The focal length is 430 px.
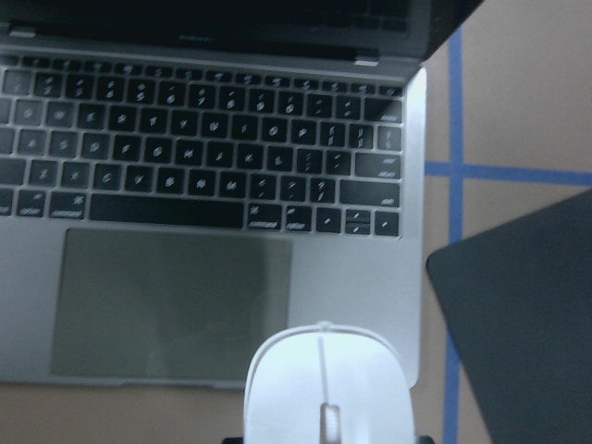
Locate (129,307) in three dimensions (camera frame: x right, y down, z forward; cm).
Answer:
(-10.1, 5.0, 25.9)

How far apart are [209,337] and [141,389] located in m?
0.051

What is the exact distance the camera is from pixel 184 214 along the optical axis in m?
0.266

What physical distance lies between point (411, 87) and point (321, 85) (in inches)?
2.42

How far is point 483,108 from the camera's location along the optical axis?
11.88 inches

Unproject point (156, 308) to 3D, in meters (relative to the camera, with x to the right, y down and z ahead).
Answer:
(-0.084, 0.051, 0.260)

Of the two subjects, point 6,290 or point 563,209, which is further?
point 563,209

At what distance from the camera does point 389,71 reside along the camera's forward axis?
11.50 inches

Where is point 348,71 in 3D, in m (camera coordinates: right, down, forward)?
(0.035, -0.102, 0.289)

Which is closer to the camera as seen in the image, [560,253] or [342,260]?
[342,260]

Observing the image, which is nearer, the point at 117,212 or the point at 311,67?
the point at 117,212

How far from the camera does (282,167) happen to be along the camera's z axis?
0.275 metres

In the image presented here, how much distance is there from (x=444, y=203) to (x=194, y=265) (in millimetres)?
170

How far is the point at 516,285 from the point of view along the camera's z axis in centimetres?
28.9

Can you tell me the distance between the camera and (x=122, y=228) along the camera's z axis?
10.33 inches

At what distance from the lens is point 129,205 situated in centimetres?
26.4

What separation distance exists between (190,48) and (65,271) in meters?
0.160

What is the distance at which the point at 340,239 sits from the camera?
275 mm

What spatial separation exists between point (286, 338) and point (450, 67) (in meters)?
0.237

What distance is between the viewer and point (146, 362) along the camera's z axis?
0.843 feet

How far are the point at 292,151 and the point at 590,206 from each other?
8.39 inches
